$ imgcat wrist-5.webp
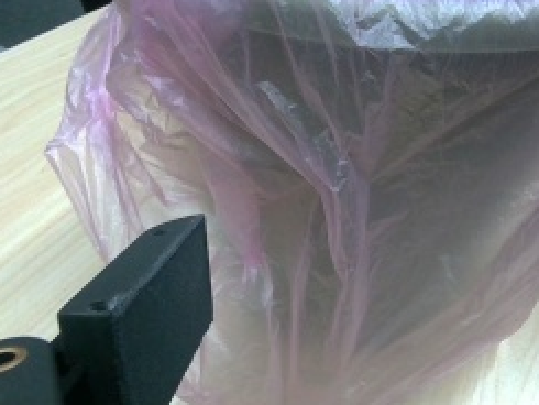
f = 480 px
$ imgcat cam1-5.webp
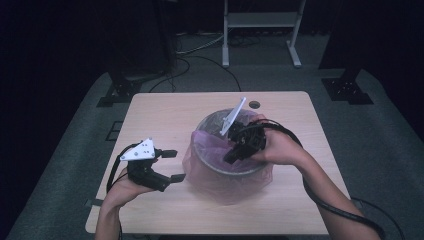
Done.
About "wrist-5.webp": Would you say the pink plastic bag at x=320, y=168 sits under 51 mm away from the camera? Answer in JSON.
{"answer": false}
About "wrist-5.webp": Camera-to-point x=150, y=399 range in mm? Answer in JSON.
{"answer_mm": 76}
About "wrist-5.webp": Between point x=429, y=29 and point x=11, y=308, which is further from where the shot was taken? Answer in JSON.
{"answer": "point x=11, y=308"}
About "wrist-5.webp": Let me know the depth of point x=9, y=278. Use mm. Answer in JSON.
{"answer_mm": 313}
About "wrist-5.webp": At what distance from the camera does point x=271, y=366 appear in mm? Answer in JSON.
{"answer_mm": 179}
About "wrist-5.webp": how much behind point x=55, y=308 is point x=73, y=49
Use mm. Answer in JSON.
{"answer_mm": 231}
